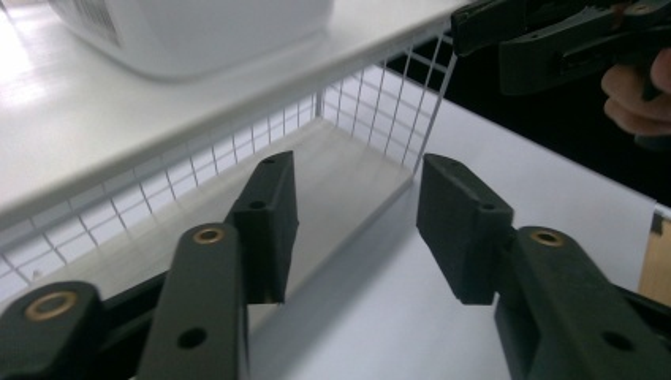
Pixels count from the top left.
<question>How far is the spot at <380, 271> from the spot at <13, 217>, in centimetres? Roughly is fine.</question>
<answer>27 cm</answer>
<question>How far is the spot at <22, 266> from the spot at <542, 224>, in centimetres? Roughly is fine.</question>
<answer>50 cm</answer>
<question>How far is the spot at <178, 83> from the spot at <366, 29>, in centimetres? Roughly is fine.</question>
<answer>11 cm</answer>
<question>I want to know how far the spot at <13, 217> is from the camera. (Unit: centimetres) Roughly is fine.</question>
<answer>9 cm</answer>
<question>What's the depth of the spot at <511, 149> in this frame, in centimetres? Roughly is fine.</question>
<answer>47 cm</answer>
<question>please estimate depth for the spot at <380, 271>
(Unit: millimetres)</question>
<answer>322 mm</answer>
